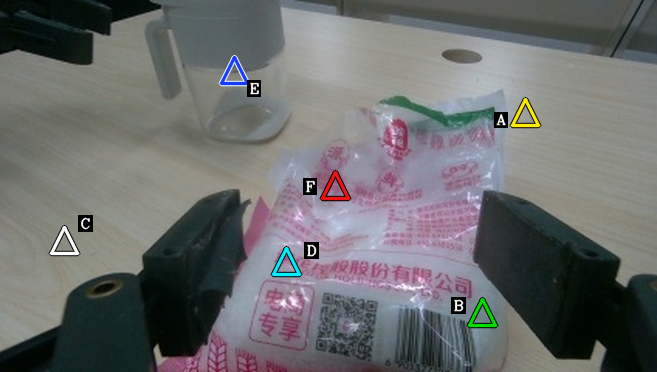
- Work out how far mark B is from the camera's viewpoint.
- Depth: 12.9 centimetres.
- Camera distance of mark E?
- Looks like 23.9 centimetres.
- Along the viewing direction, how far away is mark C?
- Maybe 21.7 centimetres.
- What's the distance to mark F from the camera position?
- It's roughly 20.0 centimetres from the lens.
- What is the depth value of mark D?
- It's 14.7 centimetres away.
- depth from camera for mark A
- The camera is 32.3 centimetres from mark A.
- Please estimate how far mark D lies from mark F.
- Roughly 6.6 centimetres.
